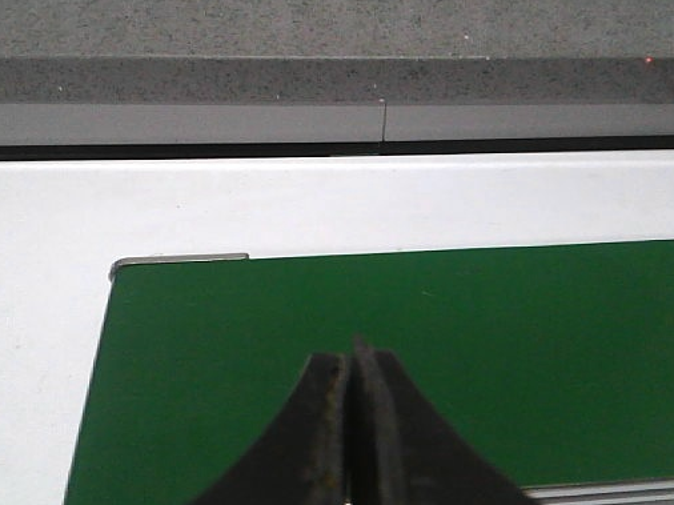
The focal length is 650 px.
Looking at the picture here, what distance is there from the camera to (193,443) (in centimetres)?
30.4

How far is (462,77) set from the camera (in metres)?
0.52

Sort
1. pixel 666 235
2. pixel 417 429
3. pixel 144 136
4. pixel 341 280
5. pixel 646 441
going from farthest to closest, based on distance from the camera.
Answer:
pixel 144 136
pixel 666 235
pixel 341 280
pixel 646 441
pixel 417 429

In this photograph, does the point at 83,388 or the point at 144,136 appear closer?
the point at 83,388

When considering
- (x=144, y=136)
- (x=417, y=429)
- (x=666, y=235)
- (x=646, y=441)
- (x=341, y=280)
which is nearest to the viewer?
(x=417, y=429)

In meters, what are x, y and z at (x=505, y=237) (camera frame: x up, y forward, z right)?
(0.011, 0.503, 0.130)

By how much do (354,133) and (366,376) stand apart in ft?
1.54

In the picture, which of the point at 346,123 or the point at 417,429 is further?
the point at 346,123

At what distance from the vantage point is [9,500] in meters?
0.35

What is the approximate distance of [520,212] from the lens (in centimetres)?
52.5

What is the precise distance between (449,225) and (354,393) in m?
0.41

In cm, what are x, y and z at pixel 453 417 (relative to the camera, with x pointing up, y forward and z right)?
(-8.0, 31.8, 5.7)

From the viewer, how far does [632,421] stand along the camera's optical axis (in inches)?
12.48

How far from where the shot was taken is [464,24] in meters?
0.55

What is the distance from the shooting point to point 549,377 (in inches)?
13.14

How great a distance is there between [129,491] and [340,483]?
23.6cm

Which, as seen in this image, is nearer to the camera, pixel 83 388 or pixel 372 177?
pixel 83 388

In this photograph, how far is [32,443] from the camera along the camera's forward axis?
14.75 inches

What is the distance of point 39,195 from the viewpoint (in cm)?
52.5

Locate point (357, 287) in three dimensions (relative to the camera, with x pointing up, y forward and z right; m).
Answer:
(-0.020, 0.374, 0.012)

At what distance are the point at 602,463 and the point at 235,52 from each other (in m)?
0.38

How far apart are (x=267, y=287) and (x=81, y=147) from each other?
0.28 meters

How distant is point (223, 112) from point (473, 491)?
0.50 m
